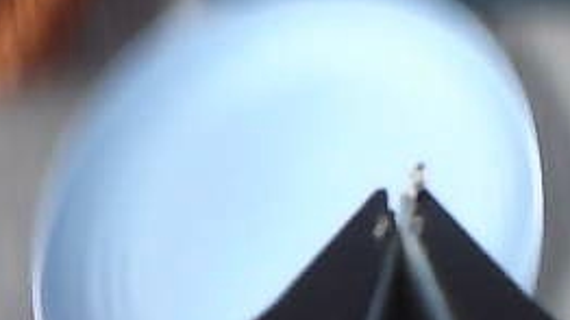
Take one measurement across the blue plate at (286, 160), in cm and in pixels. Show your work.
Physical size ≈ 20.3 cm
Edges: (35, 231), (525, 95)
Size in pixels = √((525 - 35)² + (231 - 95)²) = 509 px
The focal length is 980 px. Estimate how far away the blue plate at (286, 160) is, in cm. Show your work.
Depth = focal length · physical size / size in pixels = 980 · 20.3 / 509 = 39.1 cm
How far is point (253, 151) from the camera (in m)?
0.408
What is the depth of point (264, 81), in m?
0.422
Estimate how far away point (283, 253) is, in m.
0.380
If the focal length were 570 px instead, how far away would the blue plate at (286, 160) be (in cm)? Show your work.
Depth = focal length · physical size / size in pixels = 570 · 20.3 / 509 = 22.7 cm
